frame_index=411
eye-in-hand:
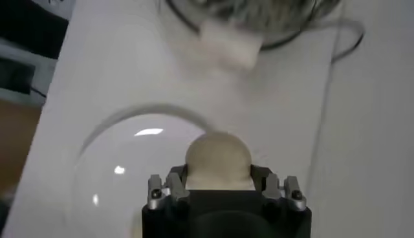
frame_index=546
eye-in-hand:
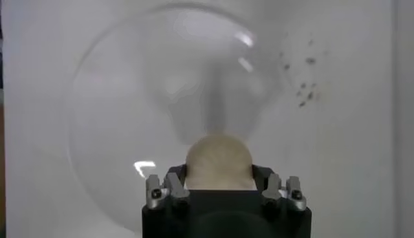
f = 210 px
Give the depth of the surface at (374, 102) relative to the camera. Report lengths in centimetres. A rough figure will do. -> 33 cm.
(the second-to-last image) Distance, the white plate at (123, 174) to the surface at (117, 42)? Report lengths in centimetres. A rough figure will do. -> It's about 27 cm.
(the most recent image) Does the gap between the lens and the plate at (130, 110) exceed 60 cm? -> no
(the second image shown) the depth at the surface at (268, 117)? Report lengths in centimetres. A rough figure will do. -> Depth: 31 cm.
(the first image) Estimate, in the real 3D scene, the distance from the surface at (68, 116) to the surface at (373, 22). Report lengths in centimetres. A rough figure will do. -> roughly 75 cm
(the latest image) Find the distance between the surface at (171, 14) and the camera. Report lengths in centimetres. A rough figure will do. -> 28 cm or so.
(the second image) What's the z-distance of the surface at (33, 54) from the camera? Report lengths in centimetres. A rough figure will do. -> Around 28 cm.
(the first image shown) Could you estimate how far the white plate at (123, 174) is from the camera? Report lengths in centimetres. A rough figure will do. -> Approximately 42 cm.
